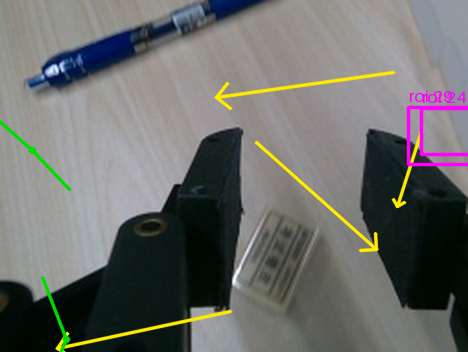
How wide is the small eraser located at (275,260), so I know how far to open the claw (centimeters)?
2.1
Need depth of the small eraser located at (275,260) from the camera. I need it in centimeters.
14.1
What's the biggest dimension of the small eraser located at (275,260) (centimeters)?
3.0
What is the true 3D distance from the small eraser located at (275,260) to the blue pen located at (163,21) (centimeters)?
12.6
